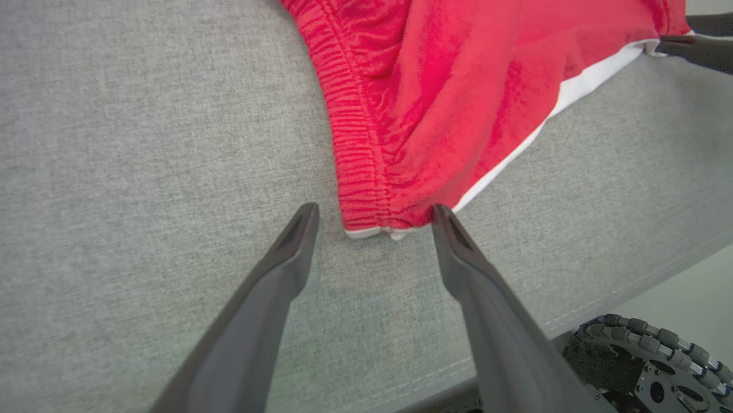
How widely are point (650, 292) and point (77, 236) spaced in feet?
0.919

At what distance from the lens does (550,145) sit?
148 millimetres

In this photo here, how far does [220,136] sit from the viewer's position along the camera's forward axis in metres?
0.113

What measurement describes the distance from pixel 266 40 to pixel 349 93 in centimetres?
4.8

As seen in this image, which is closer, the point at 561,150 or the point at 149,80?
the point at 149,80

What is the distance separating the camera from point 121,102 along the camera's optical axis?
108 millimetres

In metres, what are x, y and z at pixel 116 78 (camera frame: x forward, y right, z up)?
(0.110, -0.103, 0.048)

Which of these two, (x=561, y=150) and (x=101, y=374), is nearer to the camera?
(x=101, y=374)

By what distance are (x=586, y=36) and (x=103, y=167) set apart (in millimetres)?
247

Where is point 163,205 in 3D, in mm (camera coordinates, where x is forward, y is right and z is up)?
(104, -78, -3)

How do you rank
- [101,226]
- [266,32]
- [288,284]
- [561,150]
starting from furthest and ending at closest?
[561,150] → [266,32] → [101,226] → [288,284]

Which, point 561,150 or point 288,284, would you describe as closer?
point 288,284

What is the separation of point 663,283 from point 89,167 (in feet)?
0.970

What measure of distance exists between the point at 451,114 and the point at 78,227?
0.482ft

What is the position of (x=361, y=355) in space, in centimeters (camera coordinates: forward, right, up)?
(11.3, -0.2, -6.5)

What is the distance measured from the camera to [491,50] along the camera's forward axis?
0.383 feet

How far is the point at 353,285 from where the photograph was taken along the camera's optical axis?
11.6cm

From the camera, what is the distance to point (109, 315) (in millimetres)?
95

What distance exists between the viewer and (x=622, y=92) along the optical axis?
0.168 metres

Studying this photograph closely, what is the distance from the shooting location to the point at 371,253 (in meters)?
0.119

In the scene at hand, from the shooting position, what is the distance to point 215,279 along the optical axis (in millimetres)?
104

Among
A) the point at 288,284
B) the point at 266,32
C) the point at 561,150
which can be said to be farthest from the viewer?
the point at 561,150

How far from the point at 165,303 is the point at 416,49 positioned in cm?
14.0
